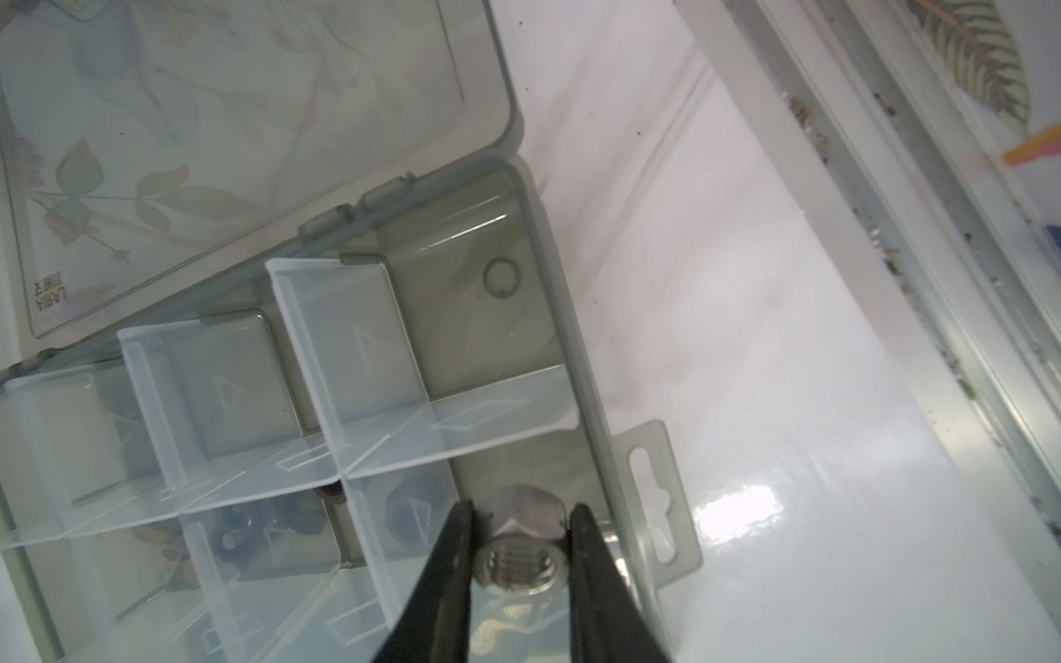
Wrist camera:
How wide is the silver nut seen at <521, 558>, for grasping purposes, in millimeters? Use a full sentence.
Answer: The width across the silver nut seen at <521, 558> works out to 18 millimeters.
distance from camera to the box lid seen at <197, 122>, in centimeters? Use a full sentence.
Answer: Measured from the camera, the box lid seen at <197, 122> is 18.3 centimeters away.
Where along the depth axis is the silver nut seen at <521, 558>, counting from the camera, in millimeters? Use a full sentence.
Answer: Seen from the camera, the silver nut seen at <521, 558> lies at a depth of 84 millimeters.
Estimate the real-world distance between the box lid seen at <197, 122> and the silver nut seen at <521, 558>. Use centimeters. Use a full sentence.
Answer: The box lid seen at <197, 122> and the silver nut seen at <521, 558> sit about 23.4 centimeters from each other.
